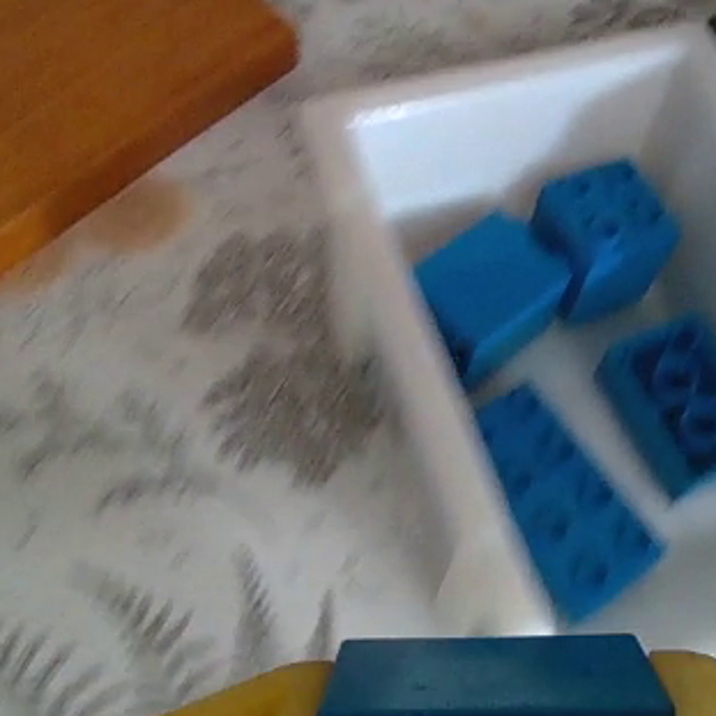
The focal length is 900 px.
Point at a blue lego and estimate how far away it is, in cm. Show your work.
Position in the image: (590, 544)
Endpoints: (476, 415), (621, 591)
Size in the image = √((621 − 476)² + (591 − 415)²) = 228 px
Real size ≈ 6.2 cm
Distance = focal length × real size / size in the image = 900 × 6.2 / 228 = 24.5 cm
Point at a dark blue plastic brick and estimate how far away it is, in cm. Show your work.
Position in the image: (599, 215)
Endpoints: (563, 253), (672, 216)
Size in the image = √((672 − 563)² + (253 − 216)²) = 115 px
Real size ≈ 3.5 cm
Distance = focal length × real size / size in the image = 900 × 3.5 / 115 = 27.4 cm
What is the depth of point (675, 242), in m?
0.28
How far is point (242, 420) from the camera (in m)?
0.27
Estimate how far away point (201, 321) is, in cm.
28.0
